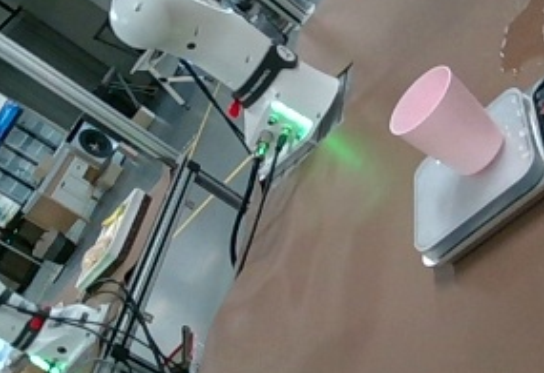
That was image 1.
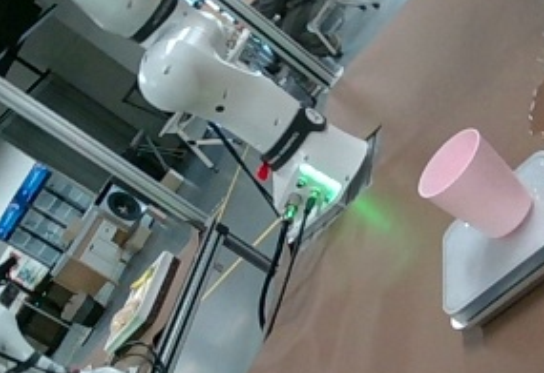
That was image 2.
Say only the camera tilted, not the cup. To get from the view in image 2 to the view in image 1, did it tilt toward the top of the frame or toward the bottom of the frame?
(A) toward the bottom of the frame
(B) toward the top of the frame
(A) toward the bottom of the frame
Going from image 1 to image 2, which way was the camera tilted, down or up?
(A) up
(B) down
(A) up
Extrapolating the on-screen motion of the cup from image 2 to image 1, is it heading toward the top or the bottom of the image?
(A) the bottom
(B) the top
(B) the top
